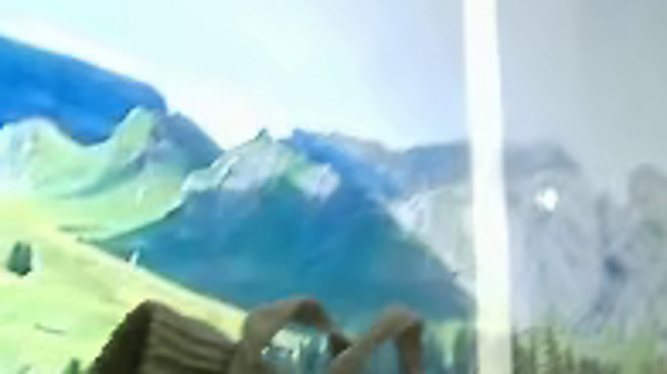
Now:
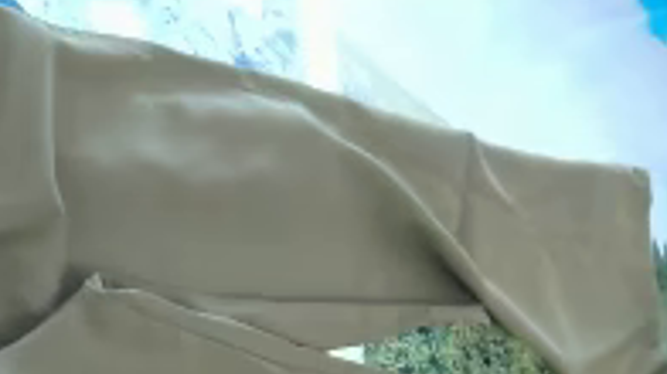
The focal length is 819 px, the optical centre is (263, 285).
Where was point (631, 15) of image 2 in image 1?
out of view
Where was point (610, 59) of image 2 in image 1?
out of view
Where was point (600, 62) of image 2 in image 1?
out of view
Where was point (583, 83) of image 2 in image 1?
out of view
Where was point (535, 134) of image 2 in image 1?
out of view
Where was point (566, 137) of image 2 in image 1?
out of view
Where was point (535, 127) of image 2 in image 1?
out of view
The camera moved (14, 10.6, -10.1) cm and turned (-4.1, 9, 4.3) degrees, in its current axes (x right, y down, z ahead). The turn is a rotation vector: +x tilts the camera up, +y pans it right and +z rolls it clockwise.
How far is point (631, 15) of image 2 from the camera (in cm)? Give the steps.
Same point in image 1: out of view, so can't triangulate
Depth by eye ~ 96.0 cm
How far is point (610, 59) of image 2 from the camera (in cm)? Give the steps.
Same point in image 1: out of view, so can't triangulate
Depth by eye ~ 90.5 cm
